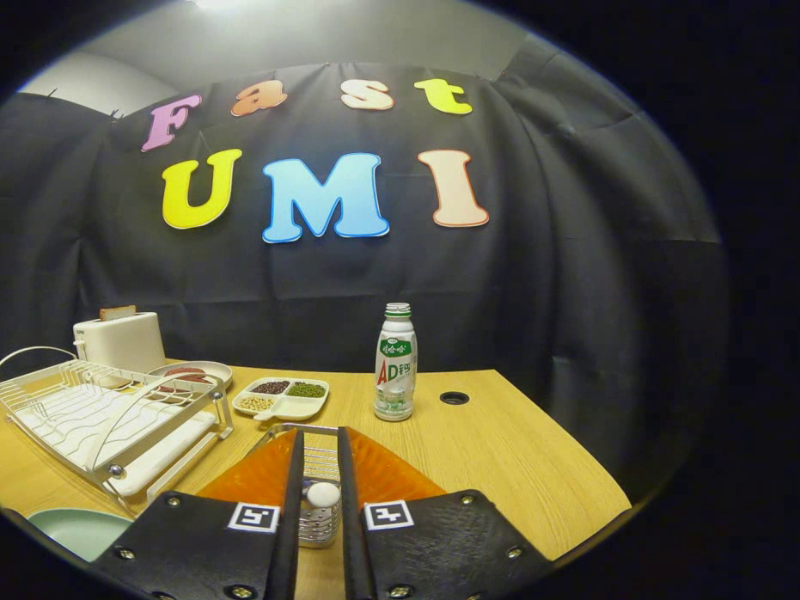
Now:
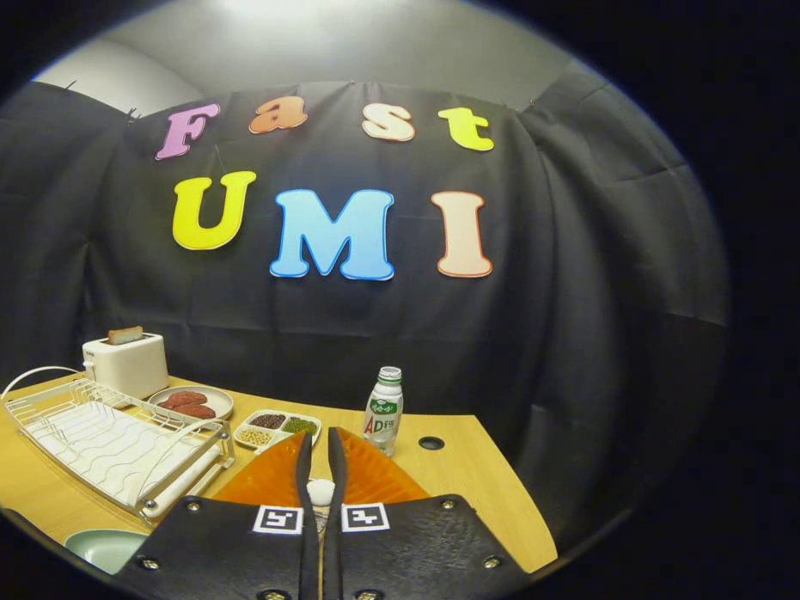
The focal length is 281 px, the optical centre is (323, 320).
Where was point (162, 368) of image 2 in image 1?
[157, 346]
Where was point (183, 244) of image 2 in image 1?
[174, 225]
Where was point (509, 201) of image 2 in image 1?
[495, 155]
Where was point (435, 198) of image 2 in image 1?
[421, 156]
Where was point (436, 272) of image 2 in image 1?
[432, 224]
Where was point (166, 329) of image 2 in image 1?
[161, 310]
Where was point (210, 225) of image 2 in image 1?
[199, 203]
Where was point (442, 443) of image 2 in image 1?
[466, 398]
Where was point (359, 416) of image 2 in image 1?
[371, 377]
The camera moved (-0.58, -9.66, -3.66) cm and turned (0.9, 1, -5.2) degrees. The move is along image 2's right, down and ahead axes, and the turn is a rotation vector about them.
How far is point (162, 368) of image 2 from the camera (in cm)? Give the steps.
Match in image 1: (157, 346)
Lens distortion: too large to triangulate
Estimated depth ≈ 62.6 cm
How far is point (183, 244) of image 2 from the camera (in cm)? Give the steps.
Match in image 1: (174, 225)
Lens distortion: too large to triangulate
Estimated depth ≈ 75.6 cm
